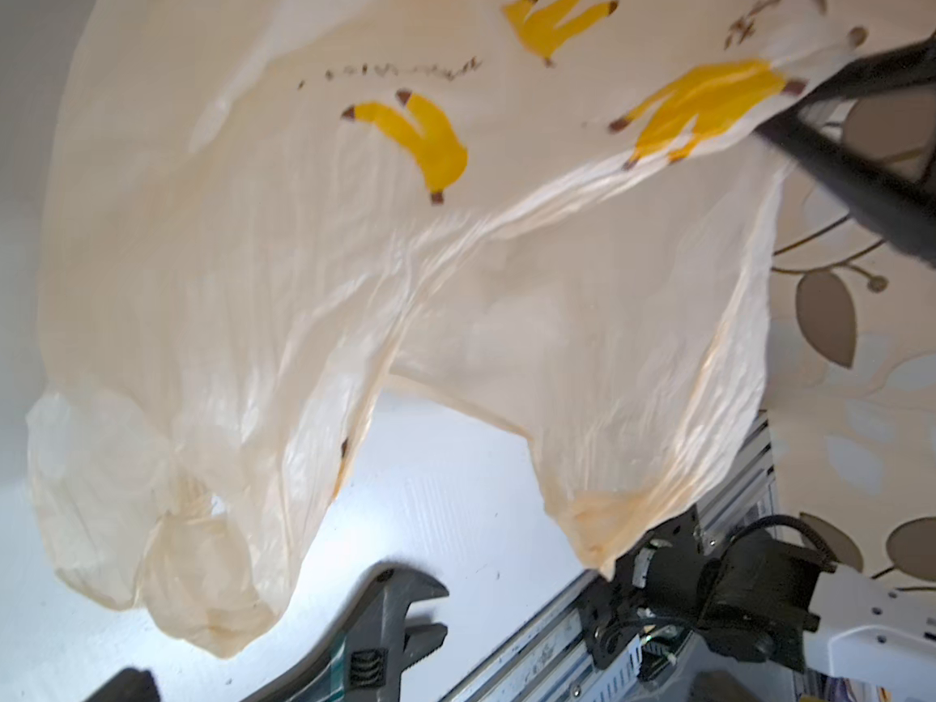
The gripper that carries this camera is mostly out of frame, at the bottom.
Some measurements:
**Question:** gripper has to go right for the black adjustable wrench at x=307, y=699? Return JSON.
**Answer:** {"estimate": false}

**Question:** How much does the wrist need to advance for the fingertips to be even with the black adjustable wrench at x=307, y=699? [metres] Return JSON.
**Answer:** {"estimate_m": 0.139}

